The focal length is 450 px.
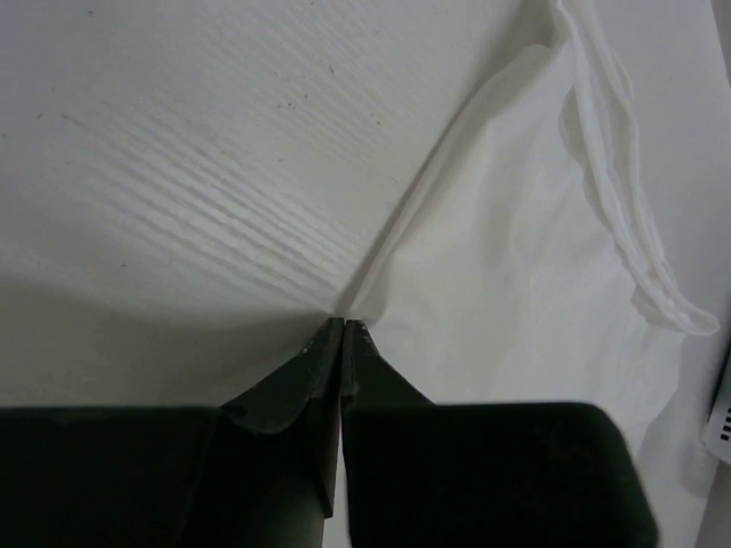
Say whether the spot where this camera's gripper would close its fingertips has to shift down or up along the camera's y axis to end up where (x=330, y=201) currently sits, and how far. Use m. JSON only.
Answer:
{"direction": "up", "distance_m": 0.042}

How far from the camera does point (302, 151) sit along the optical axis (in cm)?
13.6

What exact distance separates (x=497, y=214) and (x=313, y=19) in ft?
0.369

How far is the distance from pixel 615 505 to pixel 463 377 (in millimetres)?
180

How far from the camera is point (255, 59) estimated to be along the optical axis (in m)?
0.123

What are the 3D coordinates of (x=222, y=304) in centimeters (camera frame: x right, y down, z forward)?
(-3.9, 0.7, 12.8)

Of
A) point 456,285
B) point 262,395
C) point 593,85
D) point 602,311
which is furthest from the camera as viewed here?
point 602,311

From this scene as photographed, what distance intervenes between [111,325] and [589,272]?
25.2cm

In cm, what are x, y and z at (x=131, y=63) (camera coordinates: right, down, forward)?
(-5.3, -5.2, 10.5)

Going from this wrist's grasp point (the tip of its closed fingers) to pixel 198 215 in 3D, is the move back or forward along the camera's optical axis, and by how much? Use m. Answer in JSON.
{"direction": "back", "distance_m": 0.029}

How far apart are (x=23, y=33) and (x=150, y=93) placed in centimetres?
2.5

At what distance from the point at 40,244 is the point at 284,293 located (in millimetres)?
65

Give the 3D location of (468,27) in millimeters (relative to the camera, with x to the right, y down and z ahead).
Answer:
(44, -99, 173)

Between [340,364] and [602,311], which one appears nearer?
[340,364]

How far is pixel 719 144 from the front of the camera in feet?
1.290

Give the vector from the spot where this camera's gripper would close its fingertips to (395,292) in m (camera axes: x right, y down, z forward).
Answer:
(0.019, -0.012, 0.017)

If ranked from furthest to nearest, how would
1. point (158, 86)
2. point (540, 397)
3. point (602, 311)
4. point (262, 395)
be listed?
point (602, 311)
point (540, 397)
point (158, 86)
point (262, 395)

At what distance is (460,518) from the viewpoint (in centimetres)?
3.0

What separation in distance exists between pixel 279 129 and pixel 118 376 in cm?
8.1

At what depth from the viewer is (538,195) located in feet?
0.714

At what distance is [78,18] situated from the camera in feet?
0.318

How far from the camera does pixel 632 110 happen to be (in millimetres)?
255

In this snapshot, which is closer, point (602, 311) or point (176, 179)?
point (176, 179)

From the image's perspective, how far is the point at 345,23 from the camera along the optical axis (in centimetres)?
13.9

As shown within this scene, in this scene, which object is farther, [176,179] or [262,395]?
[176,179]

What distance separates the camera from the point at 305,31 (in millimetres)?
131

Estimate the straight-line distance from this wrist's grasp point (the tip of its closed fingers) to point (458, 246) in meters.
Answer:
0.068
